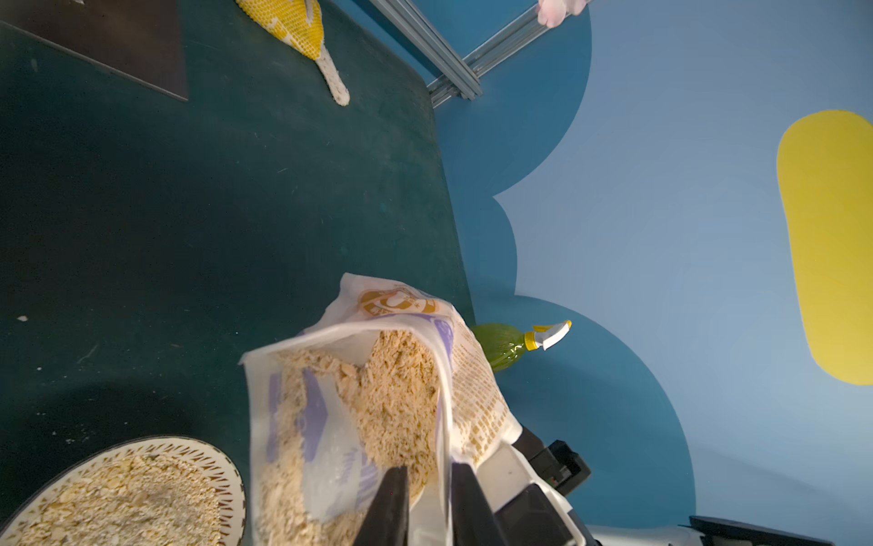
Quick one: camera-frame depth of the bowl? About 19.7 centimetres.
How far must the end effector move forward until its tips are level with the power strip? I can't see the power strip here.
